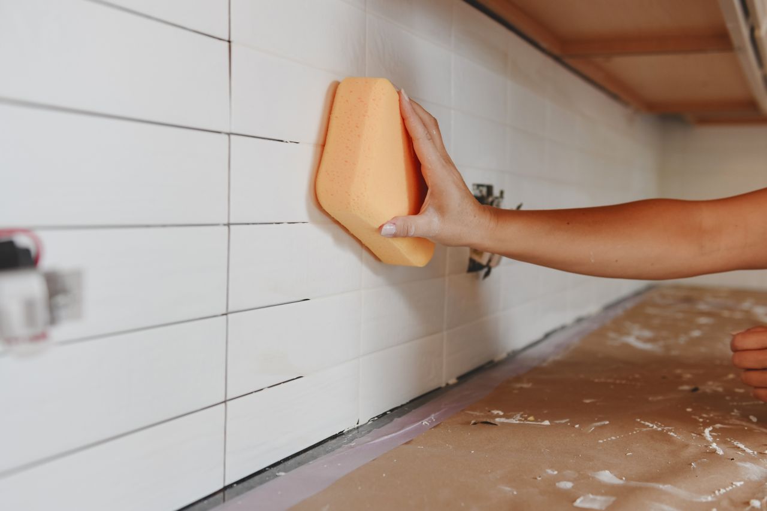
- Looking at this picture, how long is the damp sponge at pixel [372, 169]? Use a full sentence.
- The longest measurement of the damp sponge at pixel [372, 169] is around 17.5 centimetres.
